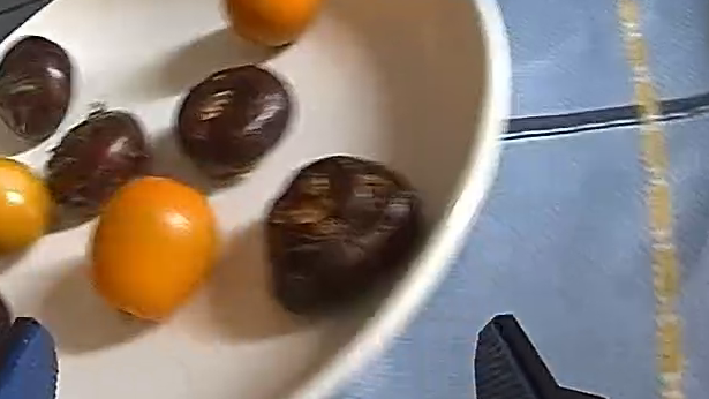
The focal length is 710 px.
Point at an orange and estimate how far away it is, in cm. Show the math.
Pixel: (158, 234)
Edge pixels: (121, 309), (184, 184)
Span in pixels = √((184 − 121)² + (309 − 184)²) = 140 px
Real span ≈ 3.9 cm
Distance from the camera = focal length × real span / span in pixels = 710 × 3.9 / 140 = 19.8 cm
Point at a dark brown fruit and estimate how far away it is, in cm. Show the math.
Pixel: (344, 224)
Edge pixels: (271, 272), (404, 180)
Span in pixels = √((404 − 271)² + (272 − 180)²) = 162 px
Real span ≈ 4.1 cm
Distance from the camera = focal length × real span / span in pixels = 710 × 4.1 / 162 = 18.0 cm
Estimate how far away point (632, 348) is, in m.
0.149
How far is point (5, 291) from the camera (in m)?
0.250
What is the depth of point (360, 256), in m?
0.170
